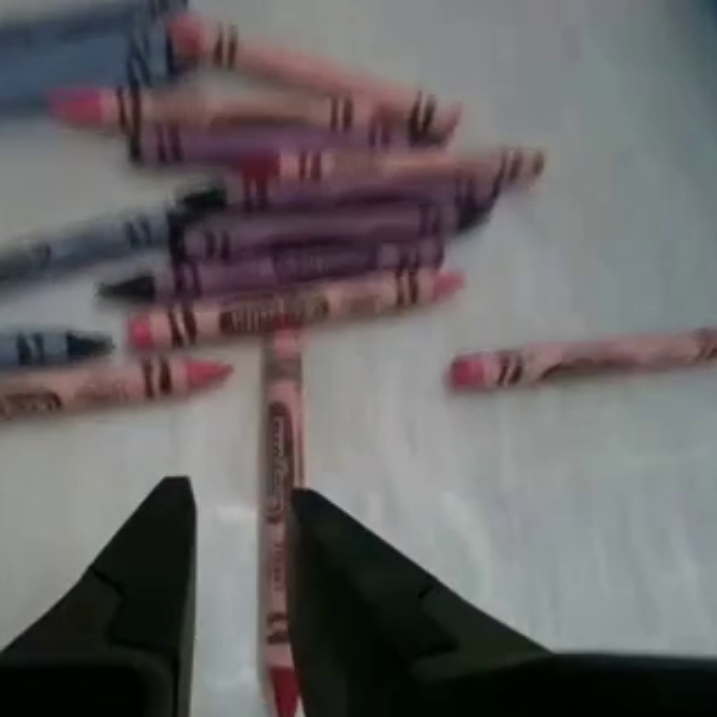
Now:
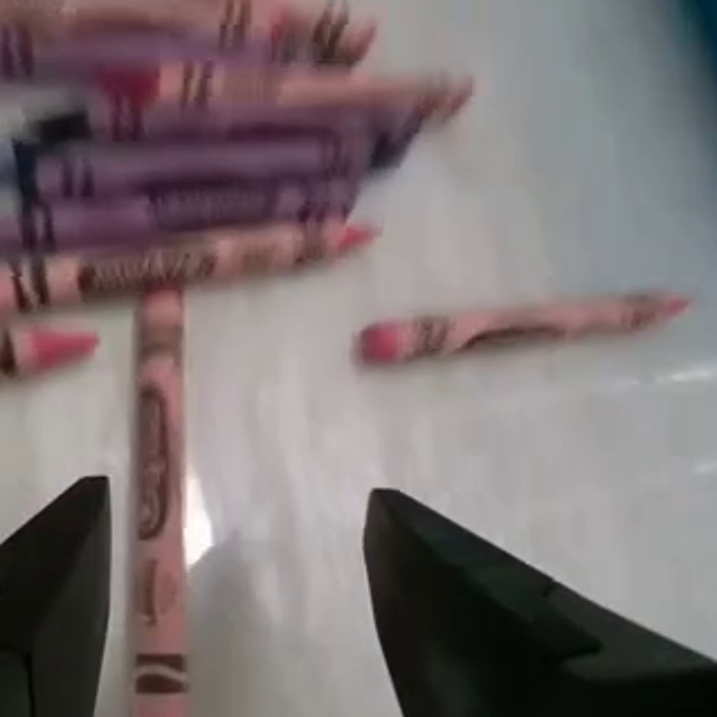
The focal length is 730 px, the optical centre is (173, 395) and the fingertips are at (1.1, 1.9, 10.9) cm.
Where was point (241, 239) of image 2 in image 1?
[348, 288]
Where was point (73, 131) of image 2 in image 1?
[213, 204]
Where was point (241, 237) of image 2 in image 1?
[348, 286]
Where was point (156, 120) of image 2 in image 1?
[278, 194]
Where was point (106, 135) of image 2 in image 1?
[239, 207]
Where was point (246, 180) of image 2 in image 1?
[351, 241]
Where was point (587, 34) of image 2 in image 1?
[656, 105]
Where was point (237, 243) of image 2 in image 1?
[344, 291]
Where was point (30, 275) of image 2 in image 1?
[181, 317]
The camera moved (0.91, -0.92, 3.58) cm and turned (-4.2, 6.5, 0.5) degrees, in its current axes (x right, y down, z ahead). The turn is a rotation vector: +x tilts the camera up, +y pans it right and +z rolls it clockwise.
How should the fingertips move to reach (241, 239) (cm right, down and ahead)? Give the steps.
Same point in image 1: (348, 288)
Lens distortion: small
Without the rotation = (348, 288) rotated by (4.2, -6.5, -0.5) degrees = (263, 234)
Disparity in x = 263 - 241 = 22 px
Pixels from centre = 263 - 173 = 90 px
Depth = (focal length * move right - pixels from centre * move ahead) / disparity = (730 * 0.91 - 90 * 3.58) / 22 = (664.3 - 322.2) / 22 = 342.1 / 22 = 15.6 cm
Right of the camera = (x - centre x) * depth / focal length = (241 - 173) * 15.6 / 730 = 1.5 cm
Down from the camera = (y - centre y) * depth / focal length = (239 - 395) * 15.6 / 730 = -3.3 cm
Offset = (right, down, depth) - fingertips = (1.5, -3.3, 15.6) - (1.1, 1.9, 10.9) = (0.4, -5.2, 4.7) cm
Between the fingers? no
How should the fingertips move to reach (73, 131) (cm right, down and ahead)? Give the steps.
Same point in image 1: (213, 204)
Lens distortion: small
Without the rotation = (213, 204) rotated by (4.2, -6.5, -0.5) degrees = (128, 145)
Disparity in x = 128 - 73 = 55 px
Pixels from centre = 128 - 173 = -45 px
Depth = (focal length * move right - pixels from centre * move ahead) / disparity = (730 * 0.91 - (-45) * 3.58) / 55 = (664.3 - (-161.1)) / 55 = 825.4 / 55 = 15.0 cm
Right of the camera = (x - centre x) * depth / focal length = (73 - 173) * 15.0 / 730 = -2.1 cm
Down from the camera = (y - centre y) * depth / focal length = (131 - 395) * 15.0 / 730 = -5.4 cm
Offset = (right, down, depth) - fingertips = (-2.1, -5.4, 15.0) - (1.1, 1.9, 10.9) = (-3.2, -7.3, 4.1) cm
Between the fingers? no
